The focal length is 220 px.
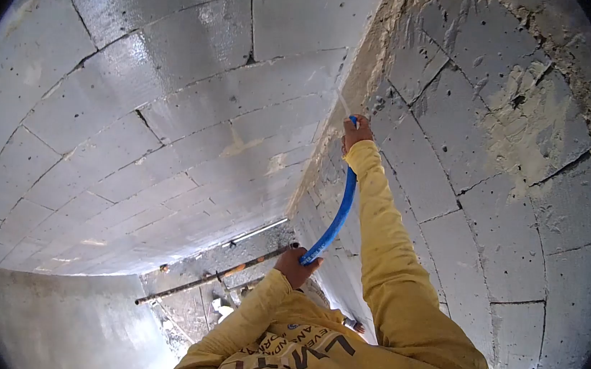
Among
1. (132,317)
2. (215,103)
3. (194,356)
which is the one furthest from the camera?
(132,317)

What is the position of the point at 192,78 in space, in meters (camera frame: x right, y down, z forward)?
(-0.243, -0.251, 0.437)

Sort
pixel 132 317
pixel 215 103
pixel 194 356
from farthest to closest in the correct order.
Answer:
1. pixel 132 317
2. pixel 215 103
3. pixel 194 356

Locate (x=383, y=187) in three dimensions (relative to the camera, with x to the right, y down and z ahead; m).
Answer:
(0.162, 0.005, 0.385)

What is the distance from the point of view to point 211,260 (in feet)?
8.70

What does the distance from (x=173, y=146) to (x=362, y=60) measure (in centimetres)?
65.9

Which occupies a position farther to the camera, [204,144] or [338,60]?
[204,144]

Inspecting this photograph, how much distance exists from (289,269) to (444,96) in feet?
1.71

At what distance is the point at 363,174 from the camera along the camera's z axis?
41.5cm

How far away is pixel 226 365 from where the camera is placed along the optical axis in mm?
227

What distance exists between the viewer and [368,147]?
0.42 m

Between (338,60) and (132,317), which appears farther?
(132,317)

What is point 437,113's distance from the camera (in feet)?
1.42

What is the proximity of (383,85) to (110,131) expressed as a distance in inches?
30.57

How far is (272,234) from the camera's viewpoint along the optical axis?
112.01 inches

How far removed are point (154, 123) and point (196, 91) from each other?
0.15 m

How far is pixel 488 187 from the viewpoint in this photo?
1.164ft

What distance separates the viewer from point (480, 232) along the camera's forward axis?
0.39 metres

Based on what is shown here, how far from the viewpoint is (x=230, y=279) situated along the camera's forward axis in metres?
2.66

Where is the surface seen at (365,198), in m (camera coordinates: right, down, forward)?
(0.132, 0.026, 0.400)

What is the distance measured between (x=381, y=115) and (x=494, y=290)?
631mm

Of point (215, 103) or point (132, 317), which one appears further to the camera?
point (132, 317)

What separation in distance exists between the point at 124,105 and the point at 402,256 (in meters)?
0.66
